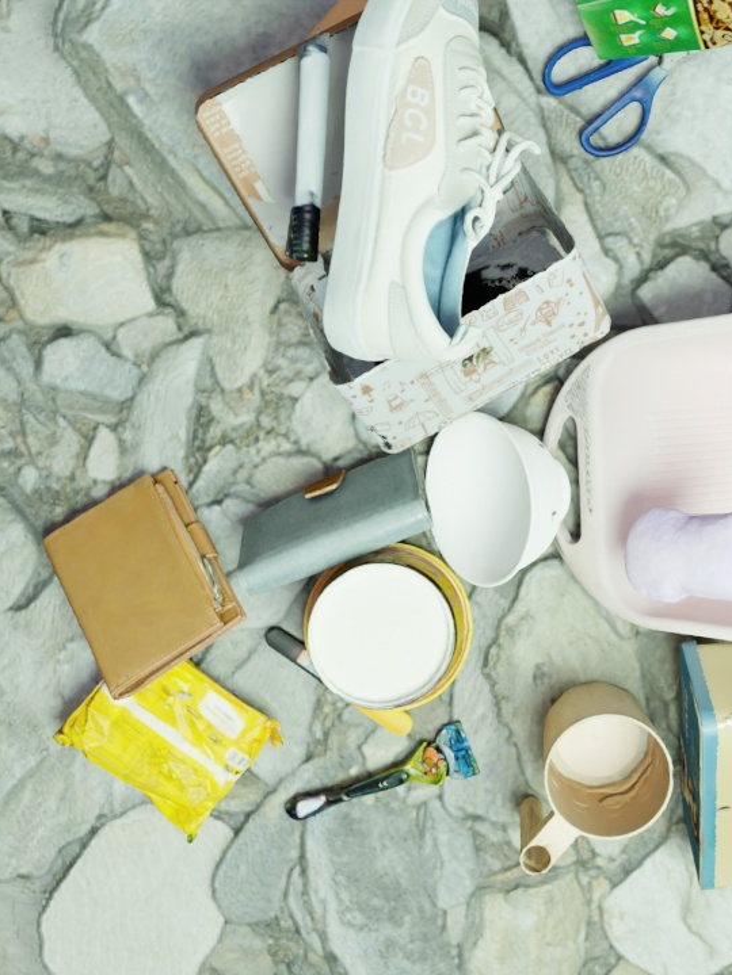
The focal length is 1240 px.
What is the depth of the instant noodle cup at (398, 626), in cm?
83.1
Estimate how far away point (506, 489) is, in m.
0.817
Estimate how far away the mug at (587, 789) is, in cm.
85.4
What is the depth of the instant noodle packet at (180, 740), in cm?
87.9
